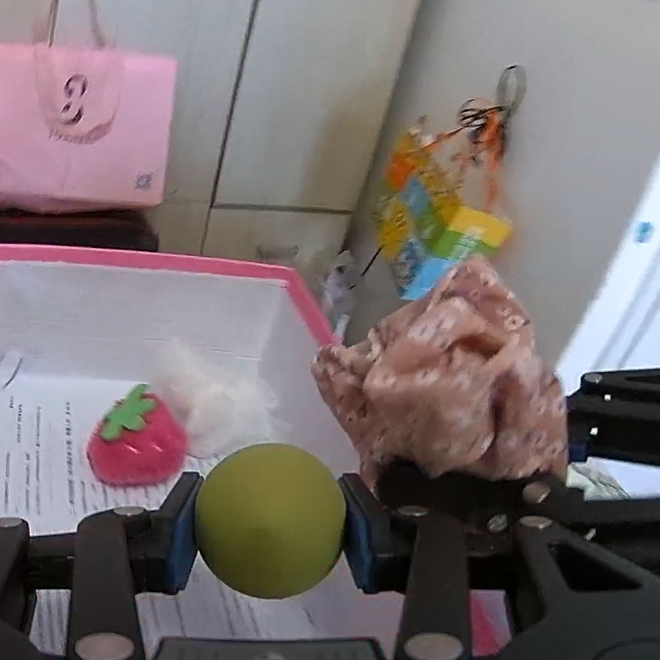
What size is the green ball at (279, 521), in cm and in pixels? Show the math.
True span ≈ 3.3 cm
Endpoints: (195, 521), (343, 521)
Apparent span = 343 − 195 = 148 px
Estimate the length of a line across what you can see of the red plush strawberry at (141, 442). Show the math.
True span ≈ 5.9 cm
Endpoints: (99, 478), (173, 415)
Apparent span = √((173 − 99)² + (478 − 415)²) = 97 px
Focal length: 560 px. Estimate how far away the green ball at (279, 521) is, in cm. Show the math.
Depth = focal length × true span ÷ apparent span = 560 × 3.3 ÷ 148 = 12.5 cm
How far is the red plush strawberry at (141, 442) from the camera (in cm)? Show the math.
Depth = focal length × true span ÷ apparent span = 560 × 5.9 ÷ 97 = 34.1 cm
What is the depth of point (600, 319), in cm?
69.4
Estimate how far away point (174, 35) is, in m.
0.857
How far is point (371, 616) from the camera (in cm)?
25.9
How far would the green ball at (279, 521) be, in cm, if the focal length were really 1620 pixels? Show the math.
Depth = focal length × true span ÷ apparent span = 1620 × 3.3 ÷ 148 = 36.1 cm
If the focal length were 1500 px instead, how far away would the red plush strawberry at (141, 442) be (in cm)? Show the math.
Depth = focal length × true span ÷ apparent span = 1500 × 5.9 ÷ 97 = 91.2 cm
